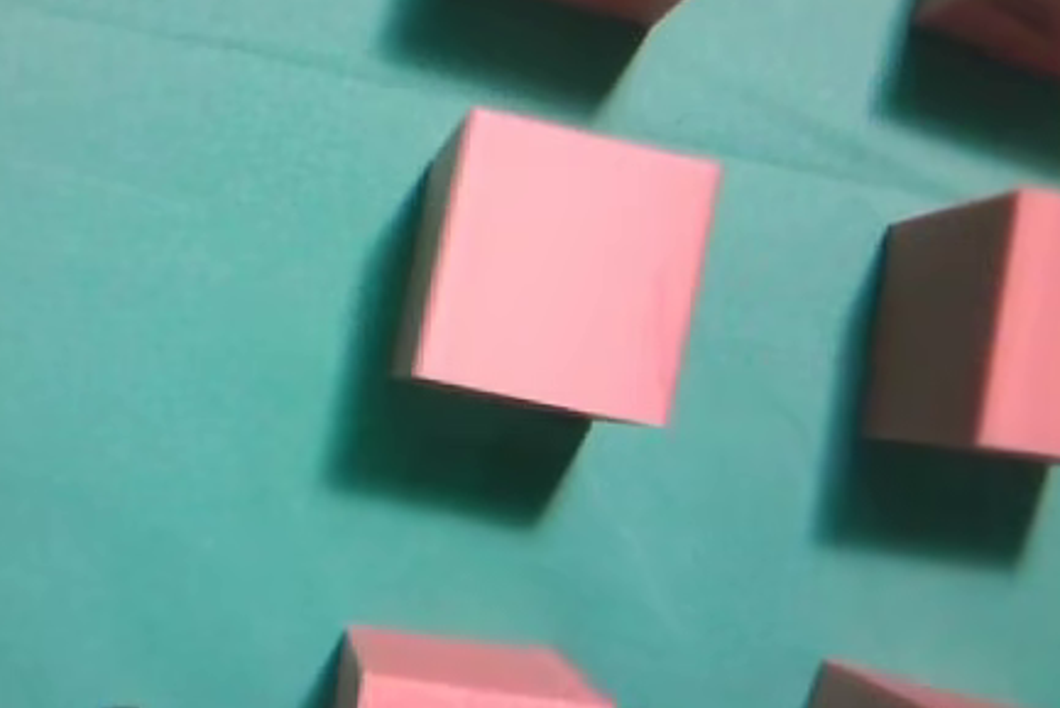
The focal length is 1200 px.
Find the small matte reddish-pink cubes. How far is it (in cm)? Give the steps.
Location: (561, 265)
Edge pixels: (526, 402), (585, 132)
Span in pixels = sqrt((585 - 526)^2 + (402 - 132)^2) = 276 px
Real span: about 3.1 cm
Depth = focal length * real span / span in pixels = 1200 * 3.1 / 276 = 13.5 cm
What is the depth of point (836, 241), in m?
0.168
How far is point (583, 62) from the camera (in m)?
0.164
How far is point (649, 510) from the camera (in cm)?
16.6
